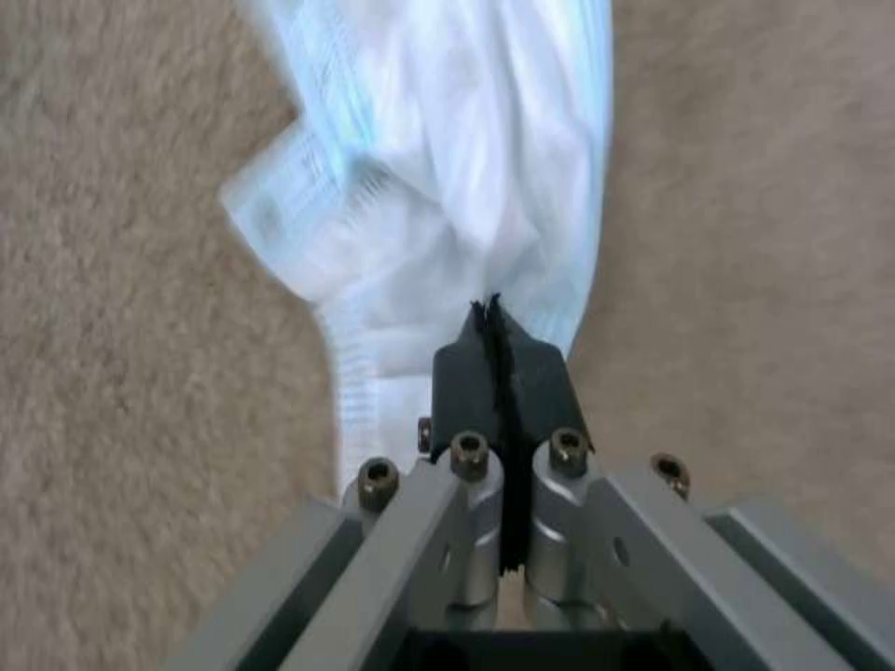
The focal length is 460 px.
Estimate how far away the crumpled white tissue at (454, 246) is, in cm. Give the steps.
Actual size ≈ 10.6 cm
Opposite edges: (248, 246), (598, 246)
Size in the image = 598 - 248 = 350 px
Depth = focal length × actual size / size in the image = 460 × 10.6 / 350 = 13.9 cm
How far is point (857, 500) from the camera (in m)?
0.144
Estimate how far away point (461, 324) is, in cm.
13.6
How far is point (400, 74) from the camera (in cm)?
14.0
